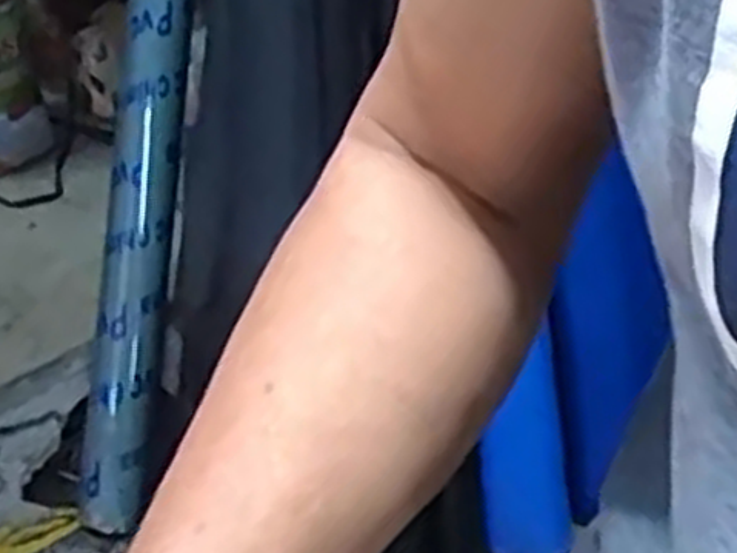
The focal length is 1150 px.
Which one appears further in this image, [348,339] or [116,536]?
[116,536]

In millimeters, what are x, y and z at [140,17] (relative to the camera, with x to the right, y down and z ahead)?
(-376, -426, 1855)

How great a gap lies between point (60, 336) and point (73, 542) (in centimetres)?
33.7

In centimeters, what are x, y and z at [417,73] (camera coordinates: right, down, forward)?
(1.4, -6.0, 34.2)

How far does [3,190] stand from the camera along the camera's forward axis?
8.887 ft

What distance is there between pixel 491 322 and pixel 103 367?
158.4 centimetres

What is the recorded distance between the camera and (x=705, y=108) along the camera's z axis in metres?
0.220

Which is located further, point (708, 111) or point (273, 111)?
point (273, 111)

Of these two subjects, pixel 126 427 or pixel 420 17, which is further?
pixel 126 427

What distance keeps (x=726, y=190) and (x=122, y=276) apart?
170.6cm

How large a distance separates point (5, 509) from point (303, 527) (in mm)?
1790

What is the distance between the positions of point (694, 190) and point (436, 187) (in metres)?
0.134

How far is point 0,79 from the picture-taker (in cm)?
266.8

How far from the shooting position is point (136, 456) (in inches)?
73.98

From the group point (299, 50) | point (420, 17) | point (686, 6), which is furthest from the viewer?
point (299, 50)

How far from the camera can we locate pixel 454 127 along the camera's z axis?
341 millimetres

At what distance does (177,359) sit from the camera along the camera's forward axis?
191.6 cm

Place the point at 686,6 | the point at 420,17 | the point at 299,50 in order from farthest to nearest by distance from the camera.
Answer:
the point at 299,50, the point at 420,17, the point at 686,6

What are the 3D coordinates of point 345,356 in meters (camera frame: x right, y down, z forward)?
(-0.007, 0.023, 0.342)

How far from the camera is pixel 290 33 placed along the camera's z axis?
1.756 metres

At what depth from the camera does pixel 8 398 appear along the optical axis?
1.827 metres

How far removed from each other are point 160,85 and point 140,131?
0.276ft

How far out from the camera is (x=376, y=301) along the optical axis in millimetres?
351
